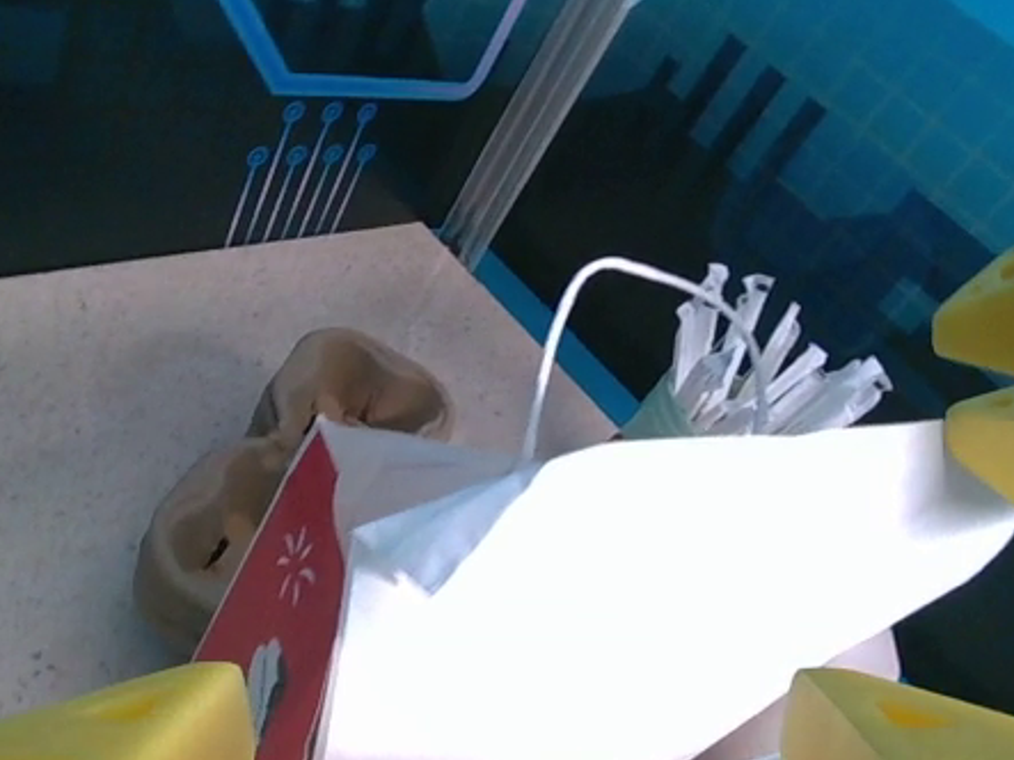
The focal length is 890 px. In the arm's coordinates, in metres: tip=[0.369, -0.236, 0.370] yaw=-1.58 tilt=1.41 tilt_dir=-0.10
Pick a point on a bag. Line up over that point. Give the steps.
Bag: at (566, 623)
Spot straight below the gripper: below the image
Offset right in the image ≈ 0.053 m
Offset up in the image ≈ 0.080 m
Image right, in the arm's axes = (cos(yaw), sin(yaw)) = (cos(-1.58), sin(-1.58)) = (-0.009, -1.000)
Image up, in the arm's axes = (-sin(yaw), cos(yaw)) = (1.000, -0.009)
Move = offset right × image right + offset up × image up = 0.053 × (-0.009, -1.000) + 0.080 × (1.000, -0.009) = (0.080, -0.054) m
Goal = tip + move = (0.369, -0.236) + (0.080, -0.054) = (0.449, -0.290) m
Distance to move = √(0.080² + (-0.054)²) = 0.097 m
Already lined up (within 0.02 m)? 0.097 ≥ 0.02, so no
